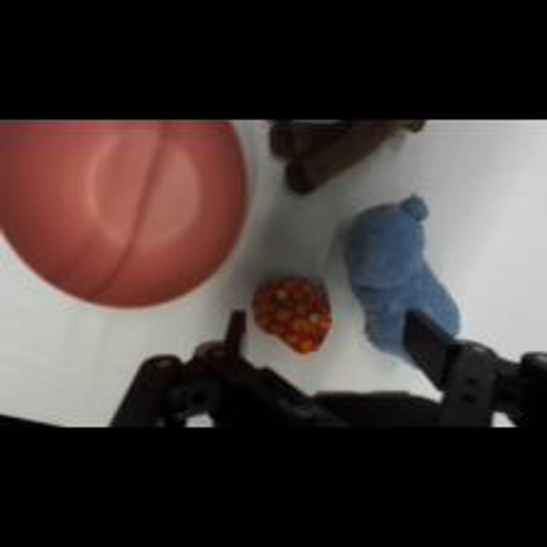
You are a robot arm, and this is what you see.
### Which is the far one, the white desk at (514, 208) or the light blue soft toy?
white desk

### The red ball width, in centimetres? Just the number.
7.0

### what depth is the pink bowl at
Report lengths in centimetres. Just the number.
26.0

